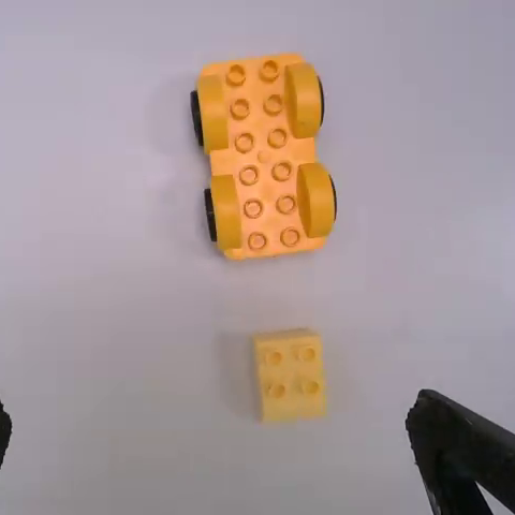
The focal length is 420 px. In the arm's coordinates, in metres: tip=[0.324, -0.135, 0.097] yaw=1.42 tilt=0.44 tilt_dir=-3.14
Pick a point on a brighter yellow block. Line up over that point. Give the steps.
Brighter yellow block: at (288, 354)
Spot straight below the gripper: (223, 321)
Gap right in the picture ≈ 0.032 m
Gap up in the picture ≈ -0.013 m
Picture right, in the arm's axes = (cos(yaw), sin(yaw)) = (cos(1.42), sin(1.42)) = (0.150, 0.989)
Picture up, in the arm's axes = (-sin(yaw), cos(yaw)) = (-0.989, 0.150)
Move = gap right × picture right + gap up × picture up = 0.032 × (0.150, 0.989) + (-0.013) × (-0.989, 0.150) = (0.018, 0.030) m
New position = tip + move = (0.324, -0.135) + (0.018, 0.030) = (0.342, -0.105) m
Length of the move = √(0.018² + 0.030²) = 0.035 m
Already lined up (within 0.02 m)? 0.035 ≥ 0.02, so no
